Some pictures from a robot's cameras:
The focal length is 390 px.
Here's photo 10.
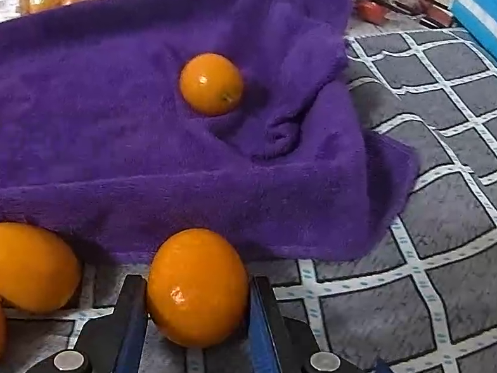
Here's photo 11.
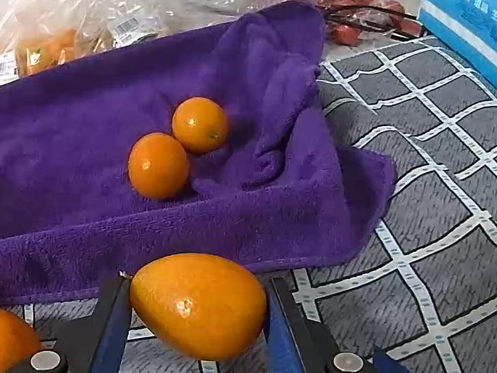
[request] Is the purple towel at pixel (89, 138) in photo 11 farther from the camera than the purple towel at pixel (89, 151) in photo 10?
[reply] yes
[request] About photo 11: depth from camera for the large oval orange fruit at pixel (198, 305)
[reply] 10.0 centimeters
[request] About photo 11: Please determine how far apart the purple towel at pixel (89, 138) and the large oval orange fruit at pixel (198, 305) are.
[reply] 19.8 centimeters
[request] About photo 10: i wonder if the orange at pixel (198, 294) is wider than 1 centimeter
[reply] yes
